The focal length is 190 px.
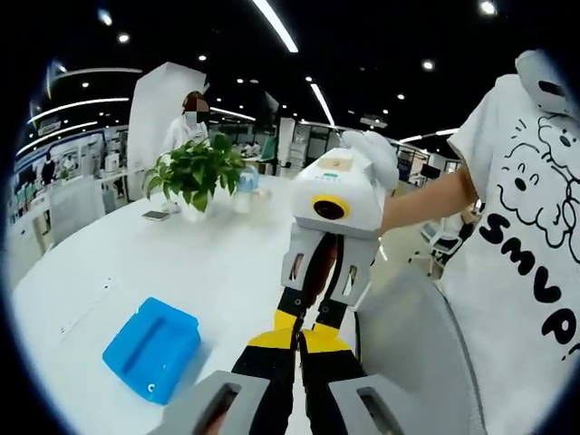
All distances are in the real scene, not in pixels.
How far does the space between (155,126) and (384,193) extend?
3.201 metres

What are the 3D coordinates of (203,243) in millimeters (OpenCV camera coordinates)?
(-308, 22, 550)

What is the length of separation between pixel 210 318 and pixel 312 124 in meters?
6.546

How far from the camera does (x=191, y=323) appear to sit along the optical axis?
0.254m

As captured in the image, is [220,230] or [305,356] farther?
[220,230]

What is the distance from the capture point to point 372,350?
283 millimetres

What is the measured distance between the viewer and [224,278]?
429 millimetres

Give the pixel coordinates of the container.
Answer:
[152, 348]

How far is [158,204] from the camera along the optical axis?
2.536 feet

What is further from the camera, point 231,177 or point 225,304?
point 231,177

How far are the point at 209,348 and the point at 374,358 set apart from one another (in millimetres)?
286

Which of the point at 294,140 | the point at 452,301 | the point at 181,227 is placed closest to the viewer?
the point at 452,301

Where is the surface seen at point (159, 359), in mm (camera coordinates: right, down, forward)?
(-237, 207, 205)

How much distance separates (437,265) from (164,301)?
314.0 centimetres

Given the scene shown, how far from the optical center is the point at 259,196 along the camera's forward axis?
2.134 feet

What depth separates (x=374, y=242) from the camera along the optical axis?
0.504ft

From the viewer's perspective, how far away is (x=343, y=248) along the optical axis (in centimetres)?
16.2

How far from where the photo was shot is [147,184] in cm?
49.8
